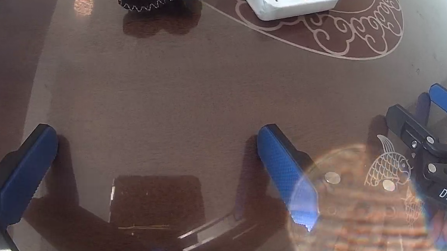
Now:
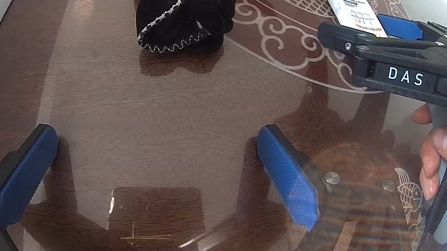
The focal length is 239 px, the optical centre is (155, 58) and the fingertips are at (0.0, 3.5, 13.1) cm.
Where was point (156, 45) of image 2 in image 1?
[134, 5]
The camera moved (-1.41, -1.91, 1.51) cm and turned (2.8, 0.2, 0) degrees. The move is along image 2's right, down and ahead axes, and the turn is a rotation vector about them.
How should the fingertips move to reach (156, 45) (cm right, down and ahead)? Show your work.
Same point in image 1: (134, 5)
Lens distortion: small
Without the rotation = (134, 5) rotated by (-2.8, -0.2, 0) degrees = (133, 17)
Shift in y = 17 - 45 = -28 px
Pixels from centre = 17 - 58 = -41 px
Depth = (focal length * move down - pixels from centre * move ahead) / shift = (239 * (-1.91) - (-41) * 1.51) / (-28) = (-456.49 - (-61.91)) / (-28) = -394.58 / (-28) = 14.1 cm
Right of the camera = (x - centre x) * depth / focal length = (156 - 155) * 14.1 / 239 = 0.1 cm
Down from the camera = (y - centre y) * depth / focal length = (45 - 58) * 14.1 / 239 = -0.8 cm
Offset = (right, down, depth) - fingertips = (0.1, -0.8, 14.1) - (0.0, 3.5, 13.1) = (0.1, -4.3, 1.0) cm
Is that point where the fingertips would close? no
